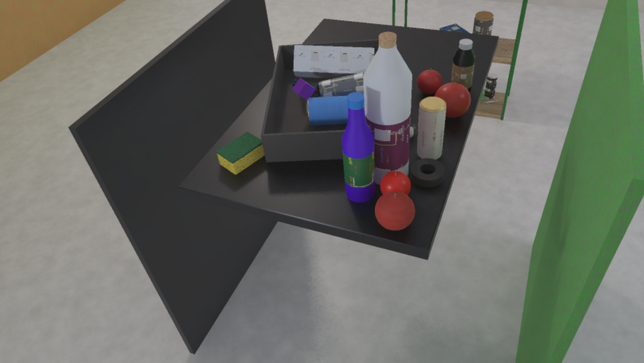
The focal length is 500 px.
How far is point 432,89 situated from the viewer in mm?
1227

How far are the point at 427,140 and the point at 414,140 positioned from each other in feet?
0.314

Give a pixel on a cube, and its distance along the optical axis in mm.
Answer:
(303, 89), 1170 mm

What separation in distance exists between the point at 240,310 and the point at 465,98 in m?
1.162

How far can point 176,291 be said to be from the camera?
5.086 ft

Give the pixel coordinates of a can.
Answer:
(341, 86)

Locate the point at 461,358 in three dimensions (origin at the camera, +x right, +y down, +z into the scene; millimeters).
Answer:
(457, 582, 1636)

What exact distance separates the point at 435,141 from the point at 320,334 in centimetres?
97.5

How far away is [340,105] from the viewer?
114.6 centimetres

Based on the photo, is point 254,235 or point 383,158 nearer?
point 383,158

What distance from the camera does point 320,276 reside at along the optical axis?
1.930 m

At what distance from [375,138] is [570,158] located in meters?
0.685

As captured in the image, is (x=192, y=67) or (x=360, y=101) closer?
(x=360, y=101)

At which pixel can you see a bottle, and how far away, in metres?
(464, 64), 1.186 metres

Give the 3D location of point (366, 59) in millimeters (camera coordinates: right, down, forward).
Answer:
(112, -306, 1248)

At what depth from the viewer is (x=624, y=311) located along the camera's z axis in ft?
5.600

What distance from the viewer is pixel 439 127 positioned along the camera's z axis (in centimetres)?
101.1

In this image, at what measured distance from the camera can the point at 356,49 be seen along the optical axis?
1248 millimetres

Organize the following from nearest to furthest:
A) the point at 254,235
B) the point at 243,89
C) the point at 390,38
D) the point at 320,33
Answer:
1. the point at 390,38
2. the point at 320,33
3. the point at 243,89
4. the point at 254,235

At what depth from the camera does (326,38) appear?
1.526 metres
